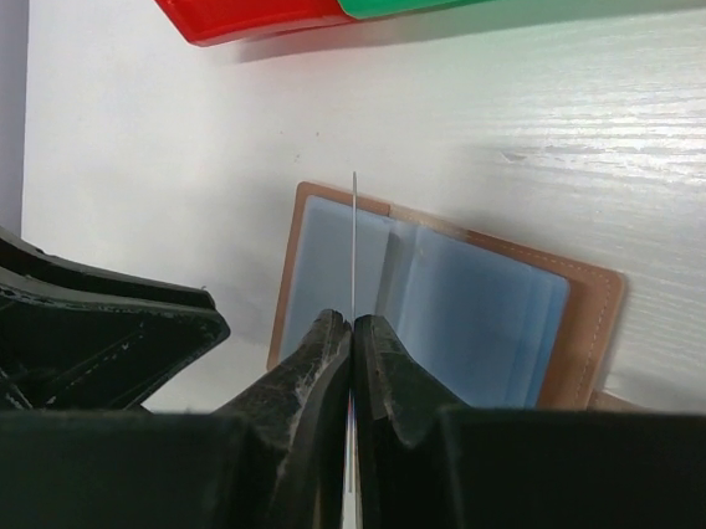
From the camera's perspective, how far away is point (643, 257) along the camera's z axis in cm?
16.6

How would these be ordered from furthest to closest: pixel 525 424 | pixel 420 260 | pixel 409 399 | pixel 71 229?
pixel 71 229
pixel 420 260
pixel 409 399
pixel 525 424

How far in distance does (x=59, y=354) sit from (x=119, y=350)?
0.87 inches

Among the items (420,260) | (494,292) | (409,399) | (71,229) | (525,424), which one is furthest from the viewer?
(71,229)

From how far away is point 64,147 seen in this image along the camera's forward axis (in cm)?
50.0

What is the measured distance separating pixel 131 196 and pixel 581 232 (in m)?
0.337

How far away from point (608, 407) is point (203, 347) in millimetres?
164

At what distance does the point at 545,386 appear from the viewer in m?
0.188

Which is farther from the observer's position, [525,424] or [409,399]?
[409,399]

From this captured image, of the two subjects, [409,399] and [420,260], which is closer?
[409,399]

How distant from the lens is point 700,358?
0.513 ft

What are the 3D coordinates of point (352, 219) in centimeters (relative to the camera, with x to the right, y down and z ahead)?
(0.0, -2.1, 25.1)

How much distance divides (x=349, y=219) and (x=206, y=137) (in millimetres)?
134

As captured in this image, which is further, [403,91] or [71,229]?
[71,229]

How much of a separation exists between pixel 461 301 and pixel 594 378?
0.055 meters

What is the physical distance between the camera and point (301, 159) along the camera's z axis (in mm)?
275

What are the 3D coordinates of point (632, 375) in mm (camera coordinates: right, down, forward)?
(89, 36, 169)

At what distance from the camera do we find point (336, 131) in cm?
25.7

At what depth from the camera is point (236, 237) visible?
31.5cm

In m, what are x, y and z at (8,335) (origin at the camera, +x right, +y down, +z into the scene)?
(-0.128, 0.026, 0.199)

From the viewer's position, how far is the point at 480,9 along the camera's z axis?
202mm

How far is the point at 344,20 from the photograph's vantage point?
22.0 cm

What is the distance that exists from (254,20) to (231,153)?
89mm
